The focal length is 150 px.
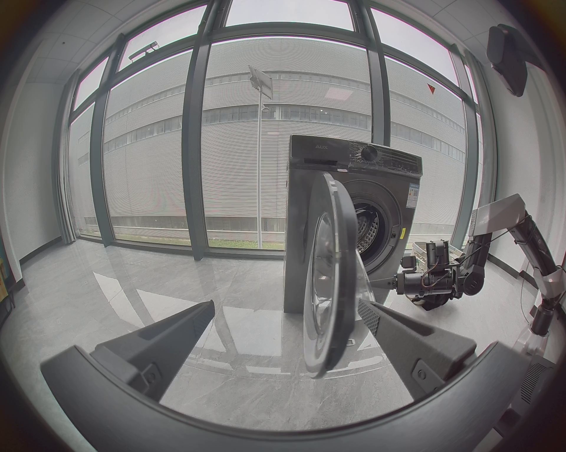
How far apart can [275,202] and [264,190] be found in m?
0.132

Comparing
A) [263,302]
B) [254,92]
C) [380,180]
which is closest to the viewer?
[380,180]

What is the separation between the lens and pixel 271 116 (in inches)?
39.50

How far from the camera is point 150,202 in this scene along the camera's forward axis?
47.50 inches

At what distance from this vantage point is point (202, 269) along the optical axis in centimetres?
109.8

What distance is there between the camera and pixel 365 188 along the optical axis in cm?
53.4

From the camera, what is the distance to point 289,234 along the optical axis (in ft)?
1.933

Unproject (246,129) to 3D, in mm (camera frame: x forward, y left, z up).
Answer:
(1037, 273, 734)

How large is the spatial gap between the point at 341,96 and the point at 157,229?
207.2 cm

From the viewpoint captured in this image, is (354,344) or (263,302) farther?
(263,302)

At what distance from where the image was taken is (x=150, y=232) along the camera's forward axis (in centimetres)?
130.3

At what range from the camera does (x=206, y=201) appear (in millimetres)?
1210

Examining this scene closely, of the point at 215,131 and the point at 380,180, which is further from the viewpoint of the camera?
the point at 215,131

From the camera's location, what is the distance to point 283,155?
1.096 m

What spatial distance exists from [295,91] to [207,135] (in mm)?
769

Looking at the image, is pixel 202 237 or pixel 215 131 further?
pixel 202 237

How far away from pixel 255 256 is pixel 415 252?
46.75 inches

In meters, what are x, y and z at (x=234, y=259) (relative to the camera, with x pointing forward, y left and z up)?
(1.269, 0.417, -0.296)

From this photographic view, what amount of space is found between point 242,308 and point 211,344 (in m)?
0.261

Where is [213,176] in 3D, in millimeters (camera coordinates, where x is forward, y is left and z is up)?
(1148, 563, 400)

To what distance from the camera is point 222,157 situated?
1.101 meters

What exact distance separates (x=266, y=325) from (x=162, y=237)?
1.367 m

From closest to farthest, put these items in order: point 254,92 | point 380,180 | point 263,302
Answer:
point 380,180 → point 263,302 → point 254,92
